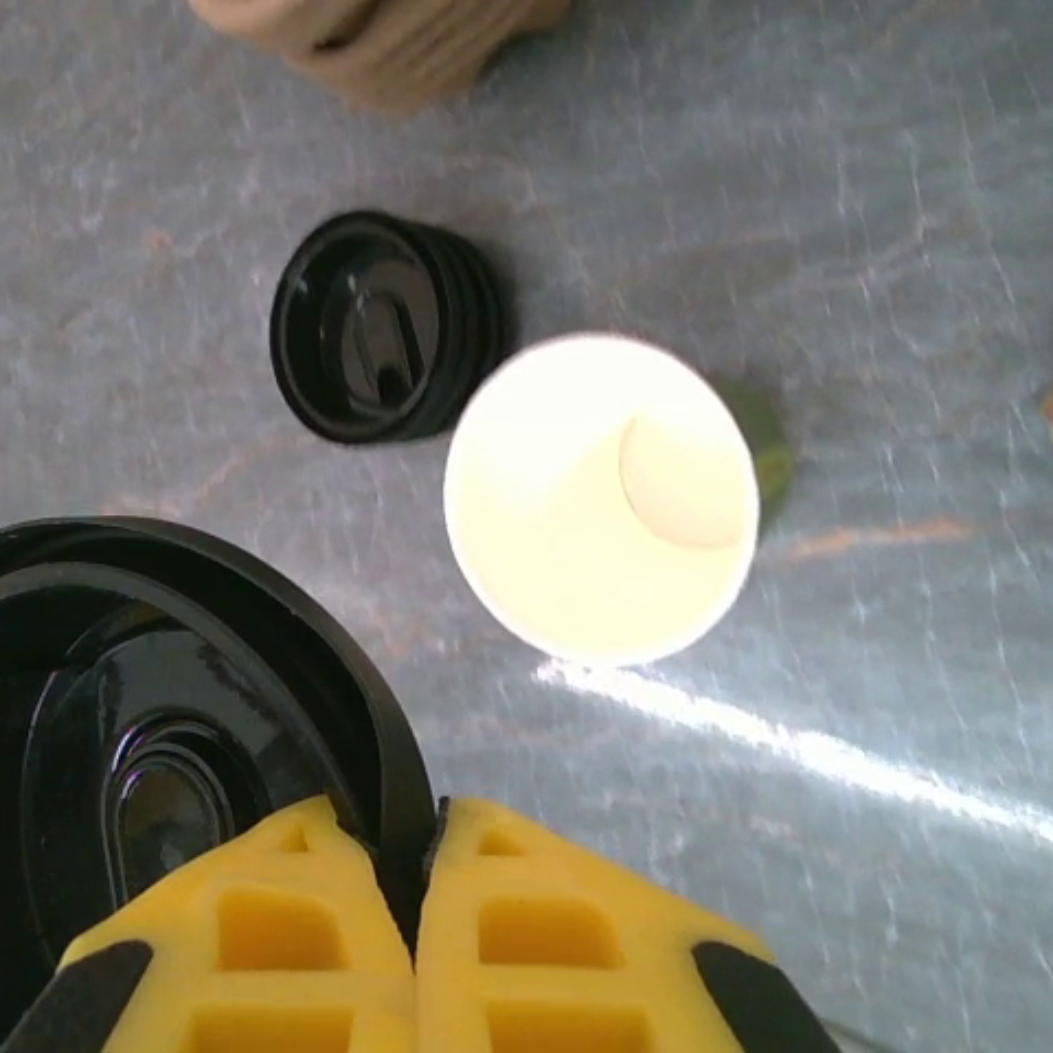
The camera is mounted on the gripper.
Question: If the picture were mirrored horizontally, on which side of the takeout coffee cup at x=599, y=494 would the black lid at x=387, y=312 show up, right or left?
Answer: right

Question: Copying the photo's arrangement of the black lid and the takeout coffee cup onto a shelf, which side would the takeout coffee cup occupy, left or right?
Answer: right

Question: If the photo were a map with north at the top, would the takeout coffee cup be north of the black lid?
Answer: no

